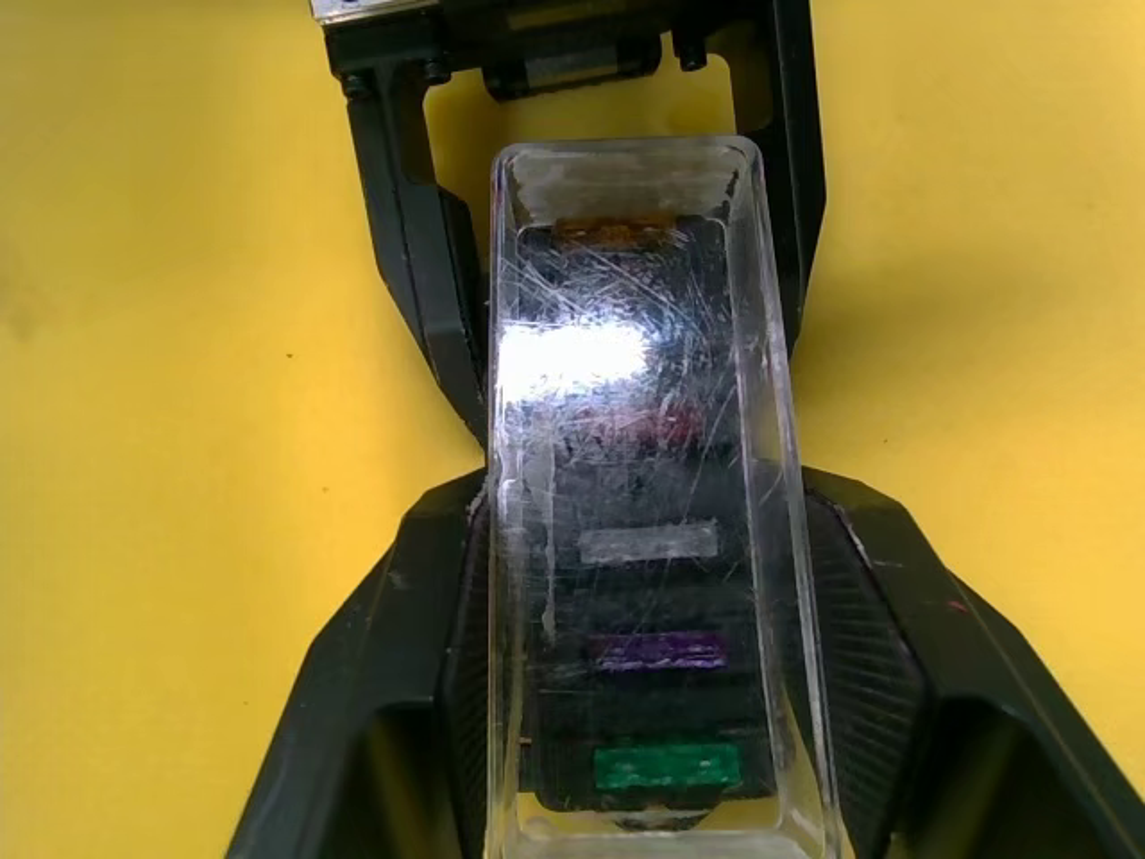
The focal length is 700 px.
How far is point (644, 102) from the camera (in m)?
0.15
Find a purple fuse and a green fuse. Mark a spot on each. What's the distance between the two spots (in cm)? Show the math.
Purple fuse: pixel (657, 652), depth: about 8.5 cm
Green fuse: pixel (677, 765), depth: about 8.1 cm
Offset in the image plane: about 1.2 cm
Depth offset = 8.5 - 8.1 = 0.4 cm
Distance = sqrt(offset in the image plane^2 + depth offset^2) = sqrt(1.2^2 + 0.4^2) = 1.3 cm
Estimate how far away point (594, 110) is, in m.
0.15
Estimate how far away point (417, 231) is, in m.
0.12
